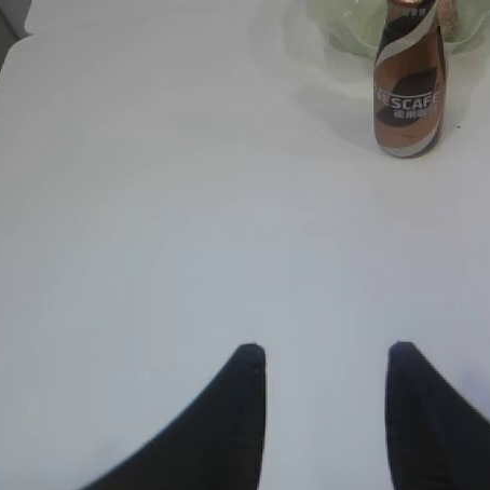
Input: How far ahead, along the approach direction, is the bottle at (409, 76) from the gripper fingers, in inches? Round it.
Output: Close to 12 inches.
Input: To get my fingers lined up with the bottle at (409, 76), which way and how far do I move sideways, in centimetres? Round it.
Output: Just about 6 centimetres to the right.
